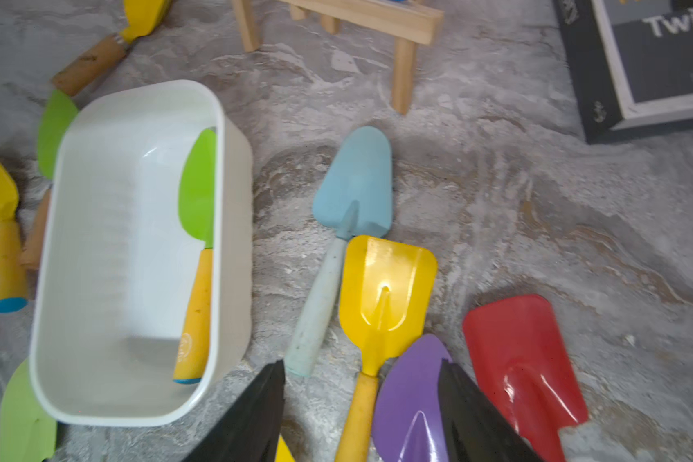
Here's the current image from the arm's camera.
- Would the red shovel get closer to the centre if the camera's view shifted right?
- Yes
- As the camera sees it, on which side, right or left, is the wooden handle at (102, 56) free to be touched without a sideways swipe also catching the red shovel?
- Left
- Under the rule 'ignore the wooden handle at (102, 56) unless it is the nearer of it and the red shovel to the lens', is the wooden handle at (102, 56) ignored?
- Yes
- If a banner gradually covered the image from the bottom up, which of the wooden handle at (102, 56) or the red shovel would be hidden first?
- The red shovel
